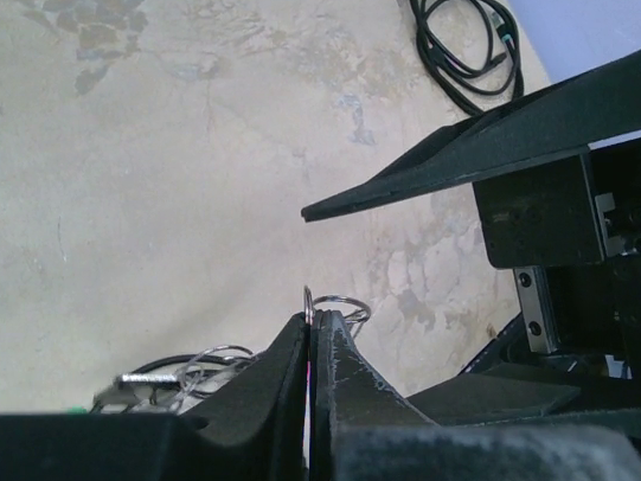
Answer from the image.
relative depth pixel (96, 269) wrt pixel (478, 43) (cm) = -26.6
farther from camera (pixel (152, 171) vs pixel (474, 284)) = pixel (474, 284)
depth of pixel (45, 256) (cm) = 34.6
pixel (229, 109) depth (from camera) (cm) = 43.8
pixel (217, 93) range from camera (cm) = 43.7
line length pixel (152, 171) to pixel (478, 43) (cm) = 44.6
